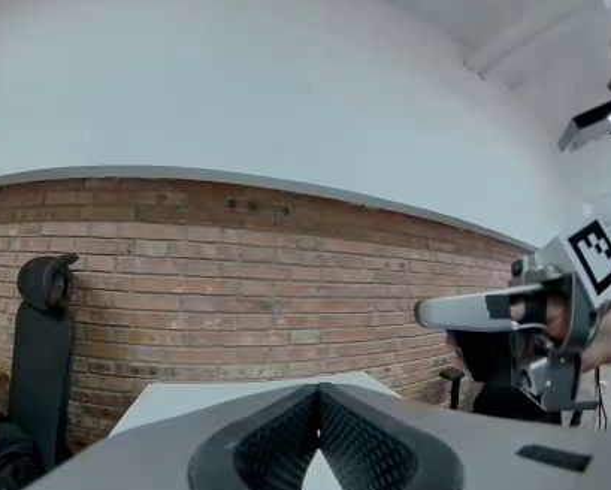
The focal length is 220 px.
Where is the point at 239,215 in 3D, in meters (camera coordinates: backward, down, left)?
(-0.788, -0.105, 0.230)

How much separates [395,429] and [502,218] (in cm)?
158.9

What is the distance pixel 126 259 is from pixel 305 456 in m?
0.830

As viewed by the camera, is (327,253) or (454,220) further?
(454,220)

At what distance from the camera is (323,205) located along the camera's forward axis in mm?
890

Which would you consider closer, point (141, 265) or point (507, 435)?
point (507, 435)

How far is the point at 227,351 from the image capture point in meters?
0.690

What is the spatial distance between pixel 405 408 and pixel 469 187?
131.3 cm

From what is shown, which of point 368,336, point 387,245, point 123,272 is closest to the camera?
point 123,272

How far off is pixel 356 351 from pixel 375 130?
90.1 cm

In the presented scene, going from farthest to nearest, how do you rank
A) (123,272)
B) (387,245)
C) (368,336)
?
(387,245), (368,336), (123,272)

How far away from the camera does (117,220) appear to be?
2.168 feet

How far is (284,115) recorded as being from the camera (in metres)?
0.746

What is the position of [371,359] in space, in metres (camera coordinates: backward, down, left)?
(-0.837, 0.473, -0.274)

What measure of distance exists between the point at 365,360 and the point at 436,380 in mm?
503

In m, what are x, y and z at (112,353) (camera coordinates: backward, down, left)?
(-0.574, 0.335, 0.656)

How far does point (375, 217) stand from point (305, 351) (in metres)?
0.628

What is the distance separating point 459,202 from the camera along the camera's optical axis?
0.970m

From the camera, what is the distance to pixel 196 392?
582mm

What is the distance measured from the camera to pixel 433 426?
0.180ft

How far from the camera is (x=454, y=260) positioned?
42.79 inches

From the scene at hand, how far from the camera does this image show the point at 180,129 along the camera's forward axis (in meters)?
0.633
